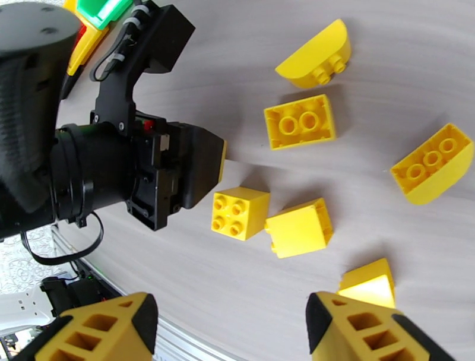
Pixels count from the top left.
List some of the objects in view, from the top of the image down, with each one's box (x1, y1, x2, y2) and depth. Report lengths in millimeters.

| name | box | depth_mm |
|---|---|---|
| yellow toy building block | [276, 19, 352, 88] | 142 |
| yellow toy building block | [264, 94, 337, 150] | 170 |
| yellow toy building block | [391, 124, 474, 205] | 117 |
| yellow toy building block | [211, 187, 270, 241] | 186 |
| yellow toy building block | [265, 198, 333, 258] | 166 |
| yellow toy building block | [337, 258, 395, 308] | 142 |

